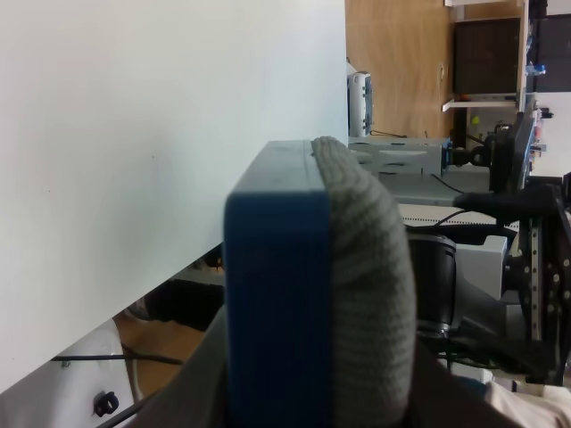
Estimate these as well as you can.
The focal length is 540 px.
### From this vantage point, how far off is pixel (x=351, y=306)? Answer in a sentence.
Pixel (x=351, y=306) sits 7.2 centimetres from the camera.

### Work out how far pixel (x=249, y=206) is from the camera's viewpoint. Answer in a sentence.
The z-distance from the camera to pixel (x=249, y=206) is 7.1 centimetres.

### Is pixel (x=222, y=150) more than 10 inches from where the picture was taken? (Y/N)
Y

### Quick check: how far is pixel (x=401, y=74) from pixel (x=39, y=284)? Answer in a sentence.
Pixel (x=401, y=74) and pixel (x=39, y=284) sit about 515.3 centimetres from each other.

